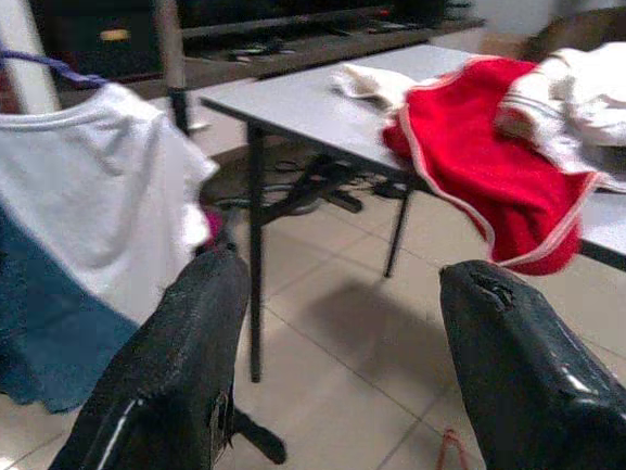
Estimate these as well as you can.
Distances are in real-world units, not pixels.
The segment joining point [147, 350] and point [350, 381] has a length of 102.5 centimeters.
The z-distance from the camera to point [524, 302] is 7.3 centimeters.
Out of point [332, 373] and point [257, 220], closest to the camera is point [257, 220].
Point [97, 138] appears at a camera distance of 44.5 centimeters.
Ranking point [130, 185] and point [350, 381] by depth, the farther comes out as point [350, 381].
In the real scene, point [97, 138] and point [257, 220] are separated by 37.9 centimeters, point to point.
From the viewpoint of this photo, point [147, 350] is 6.4 centimeters away.
